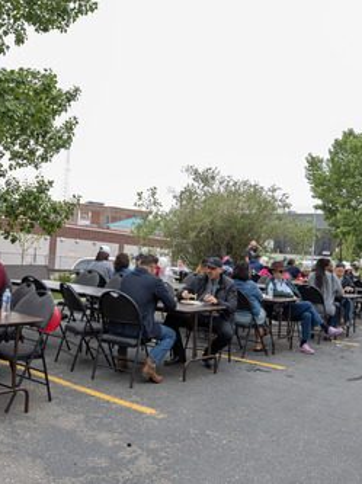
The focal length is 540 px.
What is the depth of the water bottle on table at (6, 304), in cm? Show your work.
Opposite edges: (7, 288), (5, 317)
Actual span ≈ 26.3 cm
Span in pixels = √((7 − 5)² + (317 − 288)²) = 29 px
Depth = focal length × actual span ÷ span in pixels = 540 × 26.3 ÷ 29 = 489.7 cm
